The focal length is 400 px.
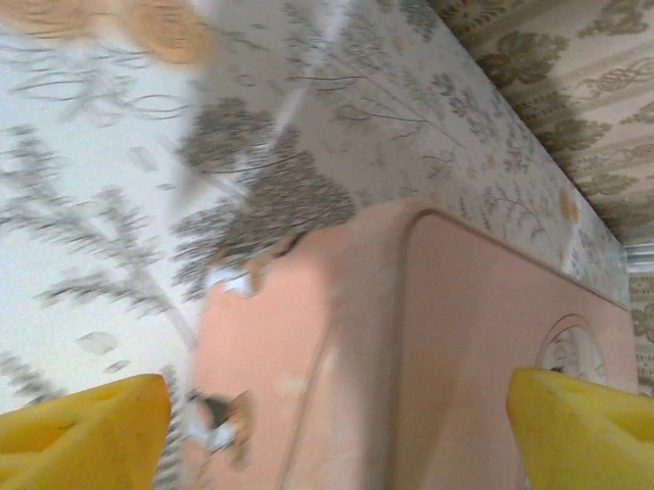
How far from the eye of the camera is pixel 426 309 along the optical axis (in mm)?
85

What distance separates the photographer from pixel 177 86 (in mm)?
143

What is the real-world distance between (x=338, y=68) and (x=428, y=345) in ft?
0.545

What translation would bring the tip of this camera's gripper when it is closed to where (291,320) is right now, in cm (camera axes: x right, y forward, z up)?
(-1.2, 0.7, 1.6)

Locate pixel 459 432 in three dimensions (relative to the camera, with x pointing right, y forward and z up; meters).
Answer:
(0.029, 0.090, -0.042)

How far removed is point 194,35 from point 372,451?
0.153m

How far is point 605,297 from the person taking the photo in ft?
0.651

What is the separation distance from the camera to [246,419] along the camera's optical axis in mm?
106

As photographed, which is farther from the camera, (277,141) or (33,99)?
(277,141)

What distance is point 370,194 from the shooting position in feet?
0.697

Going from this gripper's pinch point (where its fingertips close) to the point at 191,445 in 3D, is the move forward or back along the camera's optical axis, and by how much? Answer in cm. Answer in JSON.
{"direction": "forward", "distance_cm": 3.1}

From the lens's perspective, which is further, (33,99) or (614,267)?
(614,267)

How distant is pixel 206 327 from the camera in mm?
134

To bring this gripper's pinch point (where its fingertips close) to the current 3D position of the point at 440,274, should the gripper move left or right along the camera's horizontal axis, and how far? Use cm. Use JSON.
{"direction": "right", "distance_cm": 2.3}

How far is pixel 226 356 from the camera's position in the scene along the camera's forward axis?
120mm

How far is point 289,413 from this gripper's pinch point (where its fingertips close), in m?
0.013

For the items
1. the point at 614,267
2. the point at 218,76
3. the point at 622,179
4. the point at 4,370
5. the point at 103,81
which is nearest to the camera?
the point at 4,370

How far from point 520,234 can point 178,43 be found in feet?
1.038

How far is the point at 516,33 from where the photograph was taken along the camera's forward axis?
1.026ft

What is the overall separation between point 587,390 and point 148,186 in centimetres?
13.3

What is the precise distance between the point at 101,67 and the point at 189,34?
38mm

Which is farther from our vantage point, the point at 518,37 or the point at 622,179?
the point at 622,179

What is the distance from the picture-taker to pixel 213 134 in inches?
5.94

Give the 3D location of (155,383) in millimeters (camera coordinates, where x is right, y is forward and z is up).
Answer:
(-40, 90, -31)

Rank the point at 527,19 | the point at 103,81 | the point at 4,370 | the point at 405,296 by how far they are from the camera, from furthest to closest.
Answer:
the point at 527,19
the point at 103,81
the point at 4,370
the point at 405,296

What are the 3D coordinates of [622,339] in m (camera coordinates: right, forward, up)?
(0.159, 0.214, -0.051)

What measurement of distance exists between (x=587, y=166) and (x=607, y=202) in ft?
0.396
